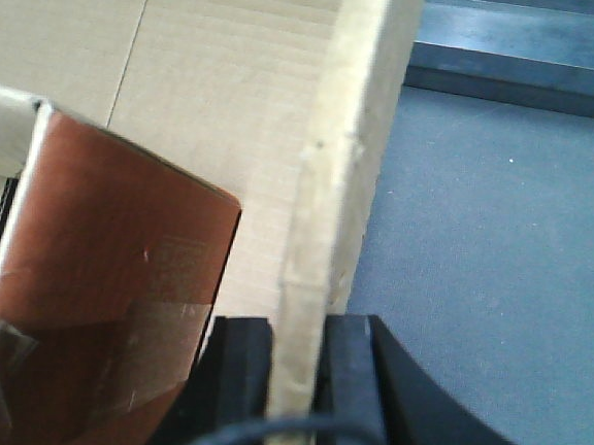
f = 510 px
**Question:** What's the depth to the point at [168, 402]?
**Answer:** Approx. 23.4 centimeters

**Question:** From the camera, how far is the point at [368, 291]?
**Answer:** Approx. 52.4 centimeters

**Question:** Let me know the depth of the point at [292, 20].
**Answer:** Approx. 28.8 centimeters

**Question:** Which is closer to the camera if you compare the point at [533, 199] and the point at [242, 6]?
**Answer:** The point at [242, 6]

**Question:** How far away from the viewer does the point at [142, 155] sit?
**Answer:** Approx. 16.1 centimeters

**Question:** Next, the distance between the point at [168, 402] and the point at [142, 155].
**Answer:** Approx. 12.7 centimeters

**Question:** The point at [533, 199] is how far from the point at [368, 291]?
**Answer:** Approx. 25.1 centimeters

